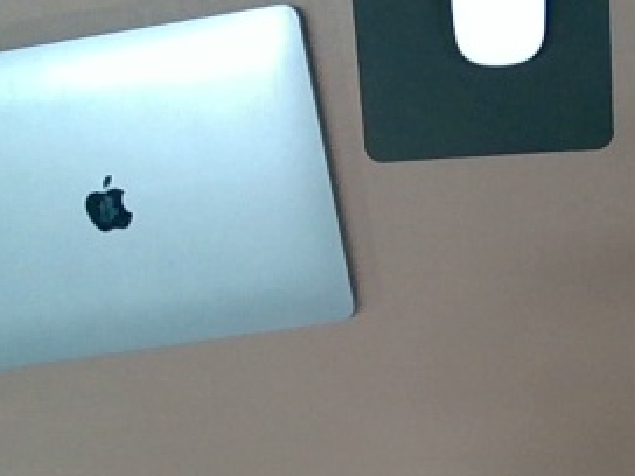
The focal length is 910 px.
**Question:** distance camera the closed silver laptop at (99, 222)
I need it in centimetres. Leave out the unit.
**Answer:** 64.1

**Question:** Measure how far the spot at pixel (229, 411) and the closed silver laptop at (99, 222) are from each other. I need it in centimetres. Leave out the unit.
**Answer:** 16.0

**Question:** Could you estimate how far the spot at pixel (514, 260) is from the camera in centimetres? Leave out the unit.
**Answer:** 60.6

